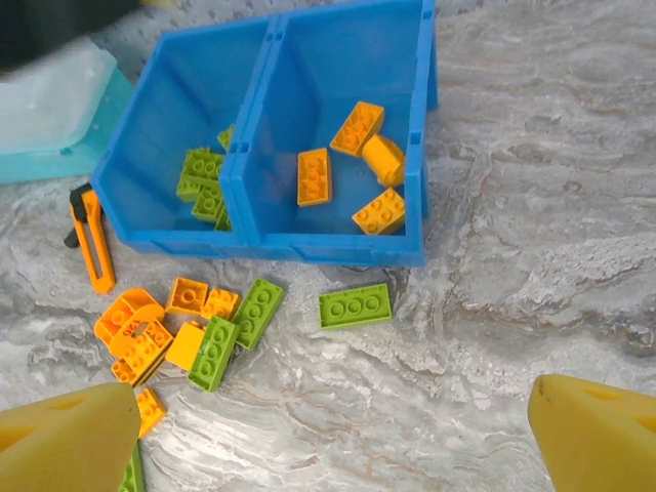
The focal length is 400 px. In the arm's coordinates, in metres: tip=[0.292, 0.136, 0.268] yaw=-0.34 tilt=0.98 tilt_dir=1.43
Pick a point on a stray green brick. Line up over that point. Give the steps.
Stray green brick: pixel (356, 305)
Spot straight below the gripper: (428, 444)
Gap right in the picture ≈ -0.047 m
Gap up in the picture ≈ 0.113 m
Picture right, in the arm's axes = (cos(yaw), sin(yaw)) = (cos(-0.34), sin(-0.34)) = (0.943, -0.333)
Picture up, in the arm's axes = (-sin(yaw), cos(yaw)) = (0.333, 0.943)
Move = gap right × picture right + gap up × picture up = -0.047 × (0.943, -0.333) + 0.113 × (0.333, 0.943) = (-0.007, 0.122) m
Target = tip + move = (0.292, 0.136) + (-0.007, 0.122) = (0.285, 0.258) m
Length of the move = √((-0.007)² + 0.122²) = 0.122 m
Lined up already (within 0.02 m)? 0.122 ≥ 0.02, so no
